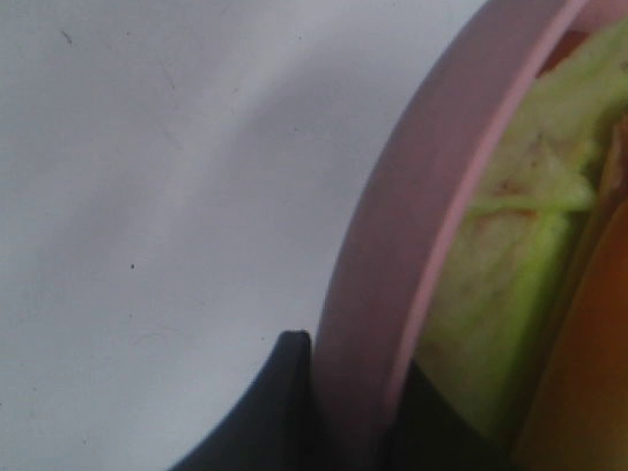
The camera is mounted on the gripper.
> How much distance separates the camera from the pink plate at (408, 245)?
It's 7.7 cm away.
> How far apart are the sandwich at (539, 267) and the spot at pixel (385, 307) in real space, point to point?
Around 4.6 cm, point to point.
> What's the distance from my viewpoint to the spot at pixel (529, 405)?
That's 11.2 cm.
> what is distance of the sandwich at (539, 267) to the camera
It's about 11.0 cm away.
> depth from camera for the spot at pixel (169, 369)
About 28.4 cm.
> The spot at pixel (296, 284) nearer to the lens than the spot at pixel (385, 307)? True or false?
False.
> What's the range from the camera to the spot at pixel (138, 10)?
About 24.0 cm from the camera.
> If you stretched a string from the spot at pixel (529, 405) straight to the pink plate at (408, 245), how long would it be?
Somewhere around 5.5 cm.
